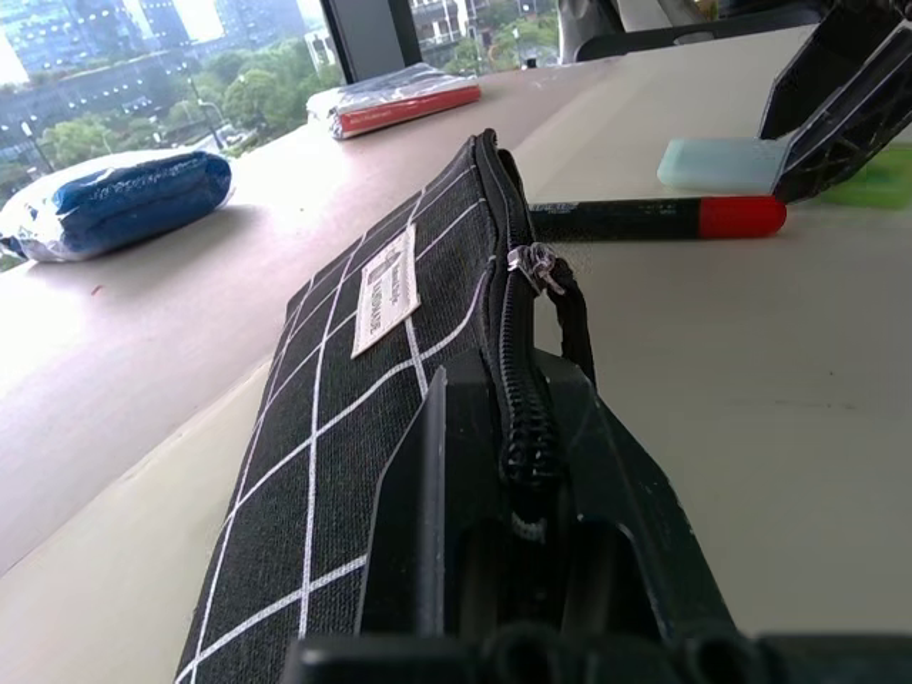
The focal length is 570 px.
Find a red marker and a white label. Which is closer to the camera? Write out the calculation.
Red marker: at (694, 217), depth ~ 24.0 cm
White label: at (388, 298), depth ~ 16.6 cm
Compare the depths: 16.6 < 24.0
Closer: white label
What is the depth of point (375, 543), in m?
0.063
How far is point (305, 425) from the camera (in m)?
0.151
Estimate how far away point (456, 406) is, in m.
0.075
